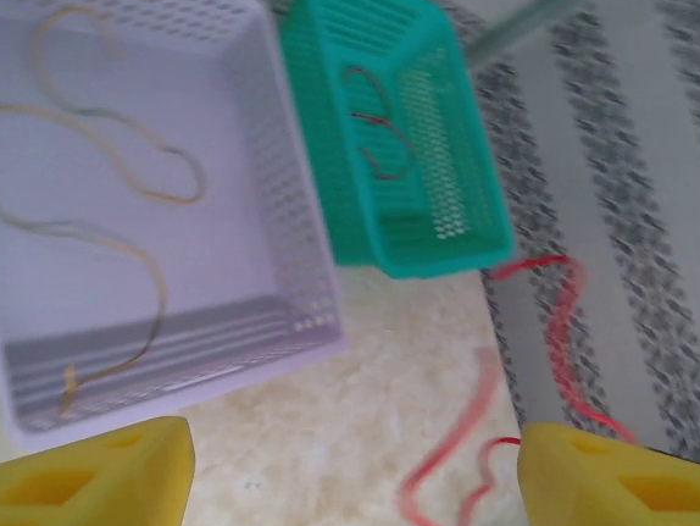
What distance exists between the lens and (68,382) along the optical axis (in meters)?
0.340

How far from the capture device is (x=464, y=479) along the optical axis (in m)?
0.596

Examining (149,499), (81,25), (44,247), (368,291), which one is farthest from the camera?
(368,291)

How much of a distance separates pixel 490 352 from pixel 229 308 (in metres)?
0.424

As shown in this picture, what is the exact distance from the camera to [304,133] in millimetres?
523

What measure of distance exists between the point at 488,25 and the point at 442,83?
0.602ft

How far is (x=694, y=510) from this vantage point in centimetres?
6.2

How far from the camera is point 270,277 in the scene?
1.559 ft

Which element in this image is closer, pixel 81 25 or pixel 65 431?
pixel 65 431

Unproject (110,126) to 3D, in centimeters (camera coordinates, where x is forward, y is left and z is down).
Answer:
(40.6, 20.3, -11.6)

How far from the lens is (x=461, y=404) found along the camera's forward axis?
62.8 centimetres

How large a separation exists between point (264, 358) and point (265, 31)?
0.300m

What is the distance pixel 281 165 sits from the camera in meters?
0.453

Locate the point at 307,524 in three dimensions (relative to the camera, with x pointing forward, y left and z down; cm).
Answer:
(43.8, 3.9, 24.1)

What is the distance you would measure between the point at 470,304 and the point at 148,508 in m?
0.656

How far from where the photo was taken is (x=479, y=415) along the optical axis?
25.54 inches

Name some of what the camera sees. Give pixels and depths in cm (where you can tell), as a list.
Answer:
- teal basket (398, 131): 67.0 cm
- thin yellow cable (127, 178)
- red cable (433, 461)

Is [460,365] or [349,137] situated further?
[460,365]
